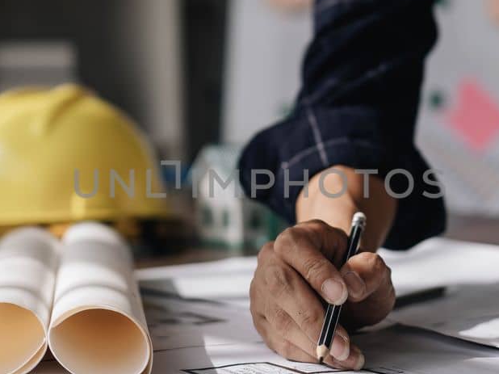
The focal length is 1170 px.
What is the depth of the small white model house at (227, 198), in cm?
133.9
